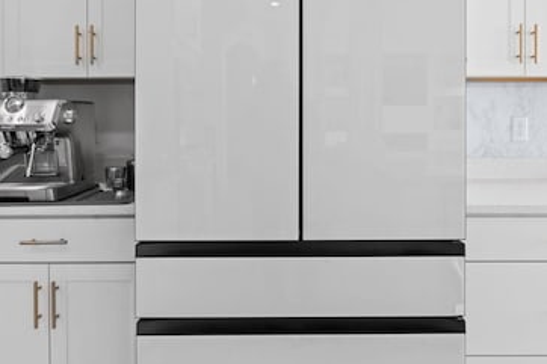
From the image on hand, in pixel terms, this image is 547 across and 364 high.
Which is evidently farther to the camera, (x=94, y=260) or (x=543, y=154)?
(x=543, y=154)

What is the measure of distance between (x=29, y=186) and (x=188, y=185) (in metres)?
0.66

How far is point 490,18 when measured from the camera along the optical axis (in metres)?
2.57

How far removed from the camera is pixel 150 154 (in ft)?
6.91

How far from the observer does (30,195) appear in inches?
95.7

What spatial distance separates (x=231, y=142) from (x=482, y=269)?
87 cm

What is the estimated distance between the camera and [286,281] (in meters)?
2.13

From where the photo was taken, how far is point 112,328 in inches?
94.5

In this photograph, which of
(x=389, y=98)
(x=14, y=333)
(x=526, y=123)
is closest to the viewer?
(x=389, y=98)

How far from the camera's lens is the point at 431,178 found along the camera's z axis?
2.06 metres

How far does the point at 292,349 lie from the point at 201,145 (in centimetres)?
64

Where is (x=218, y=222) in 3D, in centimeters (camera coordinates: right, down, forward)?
(-16, 12, 211)

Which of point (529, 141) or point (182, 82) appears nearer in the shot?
point (182, 82)

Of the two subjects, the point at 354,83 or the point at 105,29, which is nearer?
the point at 354,83

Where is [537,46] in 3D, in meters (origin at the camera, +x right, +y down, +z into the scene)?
(0.96, -0.49, 2.56)

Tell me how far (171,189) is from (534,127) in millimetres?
1608

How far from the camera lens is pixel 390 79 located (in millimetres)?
2042

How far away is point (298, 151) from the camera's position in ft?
6.83

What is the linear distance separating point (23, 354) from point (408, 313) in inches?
48.4

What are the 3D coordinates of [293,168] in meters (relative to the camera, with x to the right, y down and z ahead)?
(0.06, -0.04, 2.08)

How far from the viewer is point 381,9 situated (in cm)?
203

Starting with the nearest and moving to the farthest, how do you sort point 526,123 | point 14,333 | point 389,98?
point 389,98 < point 14,333 < point 526,123

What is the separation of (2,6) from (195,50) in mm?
1039
